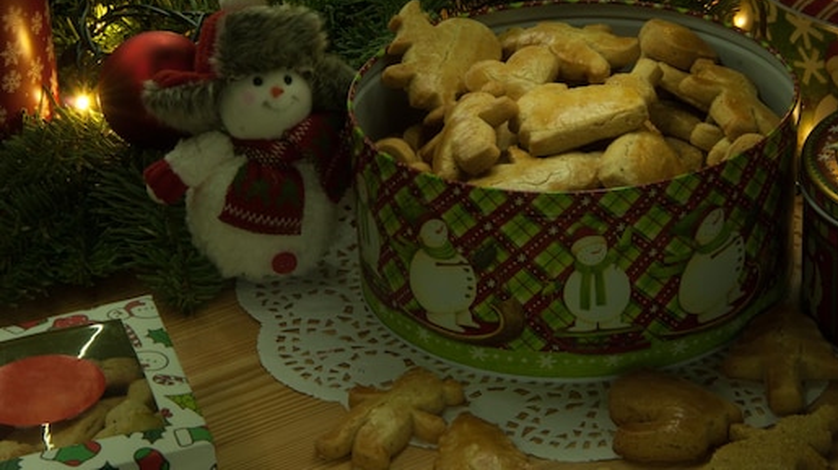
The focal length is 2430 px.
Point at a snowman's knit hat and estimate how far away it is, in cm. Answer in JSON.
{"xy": [235, 60], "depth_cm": 108.7}
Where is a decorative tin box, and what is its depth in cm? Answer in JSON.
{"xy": [536, 236], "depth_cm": 102.7}
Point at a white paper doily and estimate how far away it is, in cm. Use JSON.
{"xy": [368, 353], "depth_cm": 109.2}
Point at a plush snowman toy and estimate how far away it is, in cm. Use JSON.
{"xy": [254, 140], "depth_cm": 111.1}
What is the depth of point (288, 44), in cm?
109.2
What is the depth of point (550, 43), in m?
1.13
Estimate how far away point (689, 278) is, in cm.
105.0
